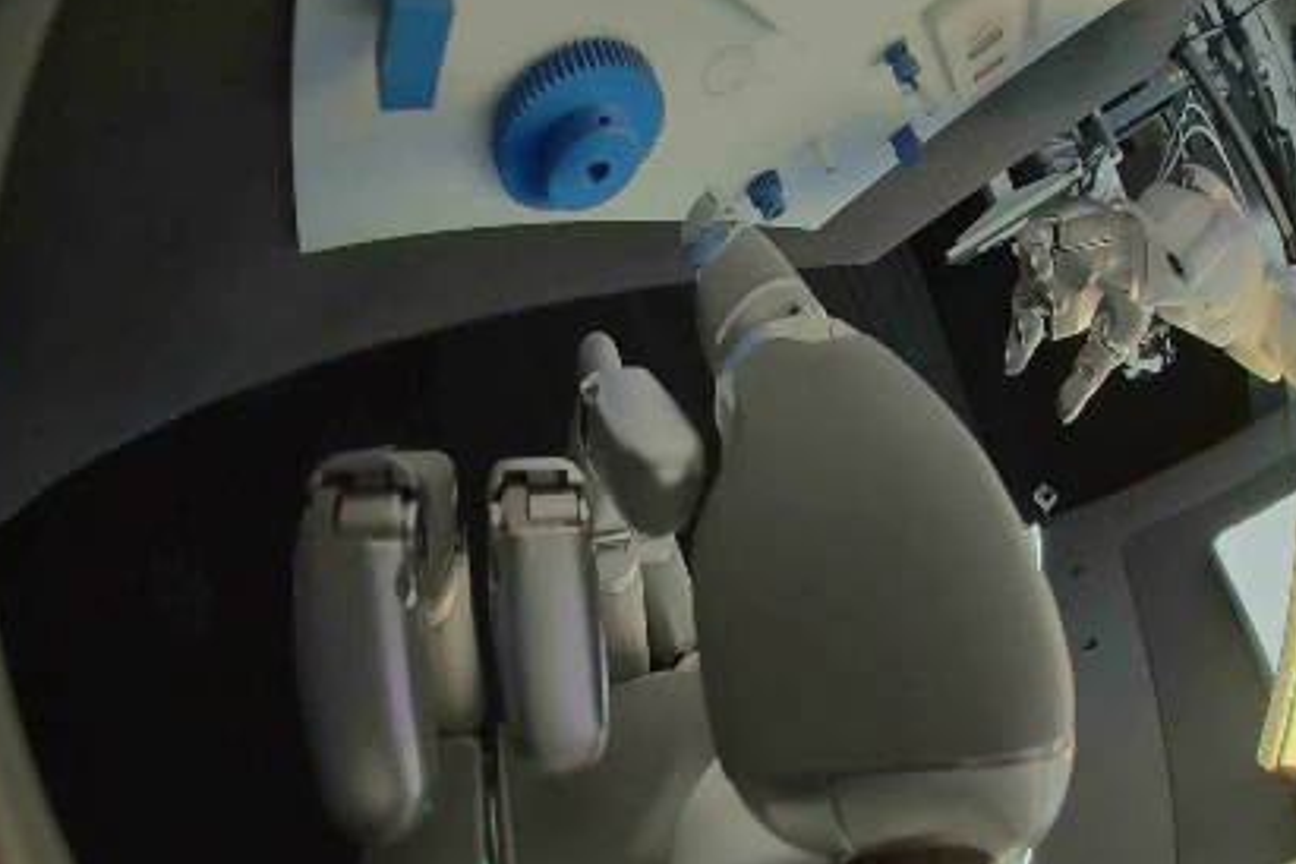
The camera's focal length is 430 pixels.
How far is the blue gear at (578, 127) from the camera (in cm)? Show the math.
True size ≈ 4.5 cm
Opposite edges: (543, 57), (613, 198)
Apparent size = √((613 − 543)² + (198 − 57)²) = 157 px
Distance from the camera = focal length × true size ÷ apparent size = 430 × 4.5 ÷ 157 = 12.3 cm
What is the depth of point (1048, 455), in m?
2.40
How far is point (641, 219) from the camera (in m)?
0.22
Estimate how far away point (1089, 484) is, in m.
2.29
